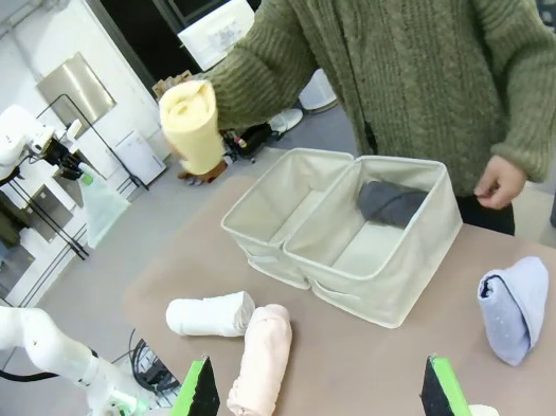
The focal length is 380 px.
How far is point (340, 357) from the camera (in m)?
0.669
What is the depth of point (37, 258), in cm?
348.3
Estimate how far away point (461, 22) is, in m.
0.505
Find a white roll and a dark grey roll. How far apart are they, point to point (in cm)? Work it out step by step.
White roll: pixel (223, 317), depth ≈ 76.2 cm
Dark grey roll: pixel (389, 203), depth ≈ 75.3 cm
Gap in the image plane ≈ 40.4 cm
Depth gap = 76.2 − 75.3 = 0.9 cm
Distance = √(gap in the image plane² + depth gap²) = √(40.4² + 0.9²) = 40.4 cm
